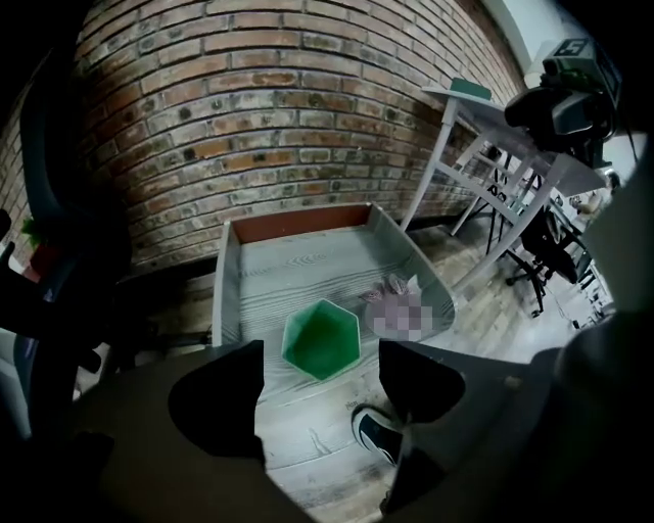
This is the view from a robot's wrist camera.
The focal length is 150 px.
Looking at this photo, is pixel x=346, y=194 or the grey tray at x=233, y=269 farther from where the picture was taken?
Pixel x=346, y=194

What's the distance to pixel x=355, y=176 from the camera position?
57.3 cm

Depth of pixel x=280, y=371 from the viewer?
17.3 cm

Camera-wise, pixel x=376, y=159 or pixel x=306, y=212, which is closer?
Pixel x=306, y=212

